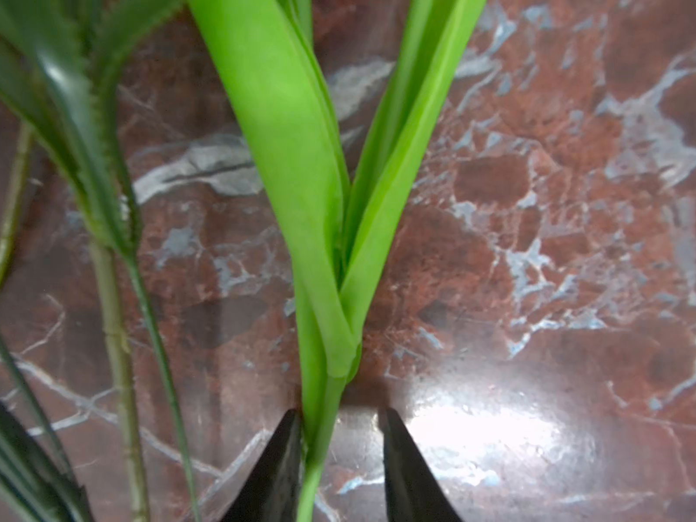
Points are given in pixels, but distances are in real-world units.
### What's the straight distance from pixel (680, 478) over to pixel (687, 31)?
12.6 centimetres.

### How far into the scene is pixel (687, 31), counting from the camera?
7.5 centimetres.

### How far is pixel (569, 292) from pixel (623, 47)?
6.1 centimetres.

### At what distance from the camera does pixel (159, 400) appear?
9.8 centimetres.

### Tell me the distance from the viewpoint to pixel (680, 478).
9.9 centimetres.

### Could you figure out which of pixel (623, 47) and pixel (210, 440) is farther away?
Pixel (210, 440).

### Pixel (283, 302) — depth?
9.1 centimetres.

